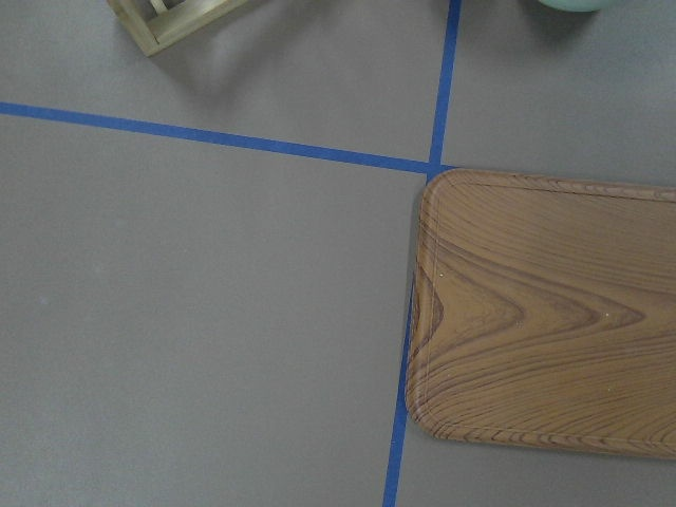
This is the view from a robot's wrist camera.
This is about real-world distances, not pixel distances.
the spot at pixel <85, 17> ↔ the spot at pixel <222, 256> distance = 9.6 inches
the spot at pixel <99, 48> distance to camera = 16.6 inches
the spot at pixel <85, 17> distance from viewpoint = 16.7 inches
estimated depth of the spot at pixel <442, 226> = 15.6 inches
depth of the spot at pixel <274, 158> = 16.3 inches
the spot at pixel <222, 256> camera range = 16.0 inches
